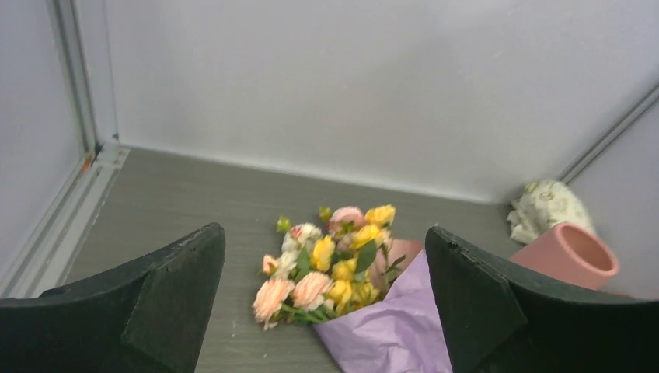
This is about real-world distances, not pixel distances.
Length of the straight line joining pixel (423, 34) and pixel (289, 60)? 0.259 meters
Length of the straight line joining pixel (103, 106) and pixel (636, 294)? 1.227 meters
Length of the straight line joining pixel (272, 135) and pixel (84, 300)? 0.705 meters
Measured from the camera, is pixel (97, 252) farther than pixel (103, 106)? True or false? false
